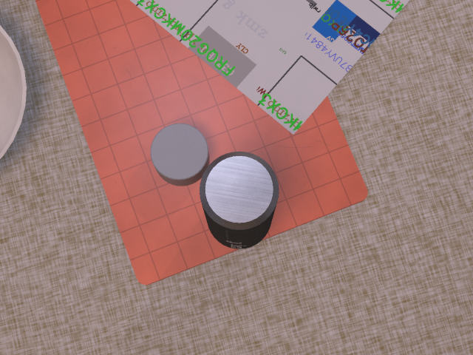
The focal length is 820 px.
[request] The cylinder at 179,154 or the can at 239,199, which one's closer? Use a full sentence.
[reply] The can at 239,199 and the cylinder at 179,154 differ in depth, and the closer of them is the can.
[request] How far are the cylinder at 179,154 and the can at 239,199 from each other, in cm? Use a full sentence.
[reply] The distance from the cylinder at 179,154 to the can at 239,199 is 12.7 centimeters.
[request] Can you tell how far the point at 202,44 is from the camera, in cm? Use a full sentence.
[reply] Seen from the camera, the point at 202,44 lies at a depth of 70.4 centimeters.
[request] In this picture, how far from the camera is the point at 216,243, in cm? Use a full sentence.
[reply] From the lens, the point at 216,243 is about 67.2 centimeters away.
